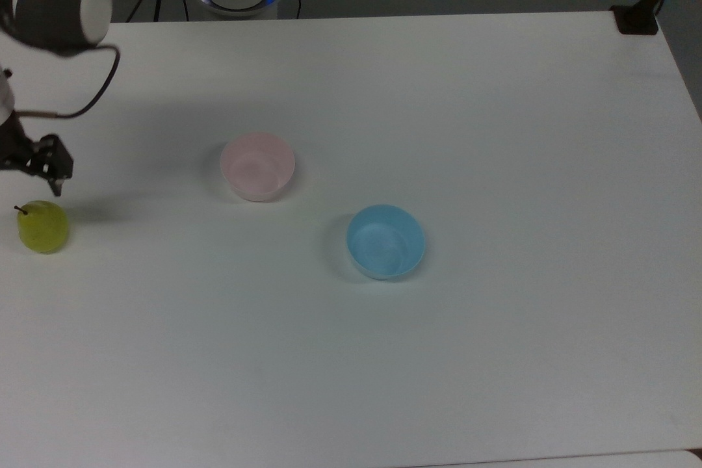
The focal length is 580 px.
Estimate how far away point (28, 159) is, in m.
0.684
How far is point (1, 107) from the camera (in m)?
0.588
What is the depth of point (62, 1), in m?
0.514
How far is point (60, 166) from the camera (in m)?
0.700
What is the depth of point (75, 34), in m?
0.537
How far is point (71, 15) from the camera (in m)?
0.523
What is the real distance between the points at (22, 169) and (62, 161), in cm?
4.7
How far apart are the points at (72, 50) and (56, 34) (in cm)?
2.6
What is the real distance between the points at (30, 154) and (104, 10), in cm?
21.6
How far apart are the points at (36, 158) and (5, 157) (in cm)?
6.7
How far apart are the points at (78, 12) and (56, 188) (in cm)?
28.4
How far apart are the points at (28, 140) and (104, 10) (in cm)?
20.7
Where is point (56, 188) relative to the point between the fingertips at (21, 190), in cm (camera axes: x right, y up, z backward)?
5.2, 0.1, 1.5
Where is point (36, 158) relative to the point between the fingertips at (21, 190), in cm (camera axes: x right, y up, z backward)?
4.2, 3.5, 5.0
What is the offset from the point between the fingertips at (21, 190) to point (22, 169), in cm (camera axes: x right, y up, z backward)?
3.3, 1.9, 6.9
